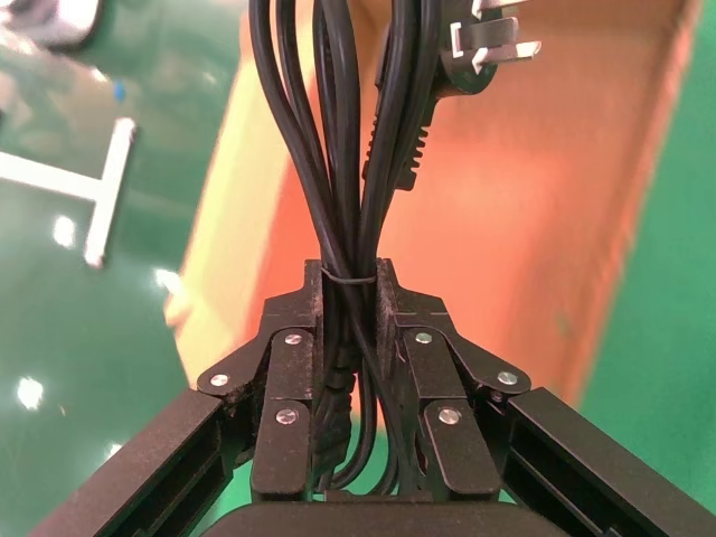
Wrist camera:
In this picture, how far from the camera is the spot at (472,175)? From the lens, the spot at (472,175) is about 27.8 centimeters away.
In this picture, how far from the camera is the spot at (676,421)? From the lens, the spot at (676,421) is about 23.0 centimeters away.
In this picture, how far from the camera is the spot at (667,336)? From the lens, the spot at (667,336) is about 23.6 centimeters away.
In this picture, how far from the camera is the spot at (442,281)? From the lens, the spot at (442,281) is about 28.1 centimeters away.
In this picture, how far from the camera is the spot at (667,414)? From the lens, the spot at (667,414) is about 23.2 centimeters away.
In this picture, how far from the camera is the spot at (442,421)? From the lens, the spot at (442,421) is about 9.5 centimeters away.
